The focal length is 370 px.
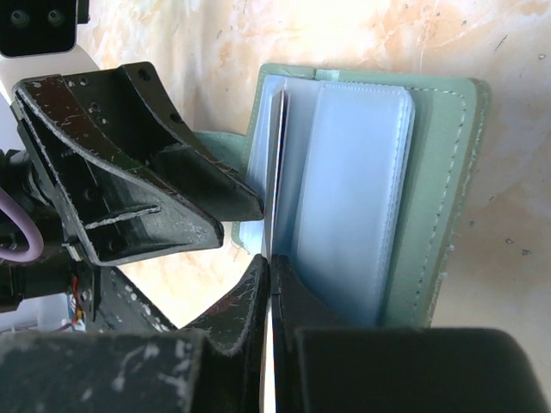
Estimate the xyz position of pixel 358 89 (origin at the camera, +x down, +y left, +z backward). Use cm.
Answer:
(-3.4, -2.4, -10.8)

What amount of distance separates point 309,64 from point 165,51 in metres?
0.161

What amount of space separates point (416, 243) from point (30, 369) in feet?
0.287

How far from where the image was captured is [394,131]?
0.097 metres

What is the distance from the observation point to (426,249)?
9.5 centimetres

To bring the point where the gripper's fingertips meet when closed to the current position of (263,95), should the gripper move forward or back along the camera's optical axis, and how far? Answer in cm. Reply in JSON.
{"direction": "forward", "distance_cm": 4.3}

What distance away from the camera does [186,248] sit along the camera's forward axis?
0.585 ft

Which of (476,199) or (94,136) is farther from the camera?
(94,136)

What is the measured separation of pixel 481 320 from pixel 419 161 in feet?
0.220

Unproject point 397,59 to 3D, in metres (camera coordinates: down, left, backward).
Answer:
(-0.057, -0.047, -0.143)

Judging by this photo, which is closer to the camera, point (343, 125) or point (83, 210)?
point (343, 125)

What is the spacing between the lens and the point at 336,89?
0.115 metres

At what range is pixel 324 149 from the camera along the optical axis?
118mm

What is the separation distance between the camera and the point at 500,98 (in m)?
0.117

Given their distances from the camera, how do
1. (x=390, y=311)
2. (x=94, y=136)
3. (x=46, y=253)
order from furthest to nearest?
(x=46, y=253) → (x=94, y=136) → (x=390, y=311)

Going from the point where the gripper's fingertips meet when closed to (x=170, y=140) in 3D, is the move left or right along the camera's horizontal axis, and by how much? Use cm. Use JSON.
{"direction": "left", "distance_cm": 5.9}

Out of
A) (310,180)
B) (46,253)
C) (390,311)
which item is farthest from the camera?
(46,253)

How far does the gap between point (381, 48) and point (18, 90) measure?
0.546 feet

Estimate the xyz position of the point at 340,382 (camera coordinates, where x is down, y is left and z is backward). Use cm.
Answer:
(1.5, -0.5, -3.1)

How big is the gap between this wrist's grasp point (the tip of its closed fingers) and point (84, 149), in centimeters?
10.5

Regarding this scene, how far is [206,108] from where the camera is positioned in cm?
25.1

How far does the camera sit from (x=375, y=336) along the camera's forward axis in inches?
1.31

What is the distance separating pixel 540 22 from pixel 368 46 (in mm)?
62

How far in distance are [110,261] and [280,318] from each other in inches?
5.67

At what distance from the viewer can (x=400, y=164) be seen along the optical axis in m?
0.097

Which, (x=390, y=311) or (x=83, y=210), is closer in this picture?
(x=390, y=311)

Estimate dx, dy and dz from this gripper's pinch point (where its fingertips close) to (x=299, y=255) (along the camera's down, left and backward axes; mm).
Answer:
(-5, -9, 21)
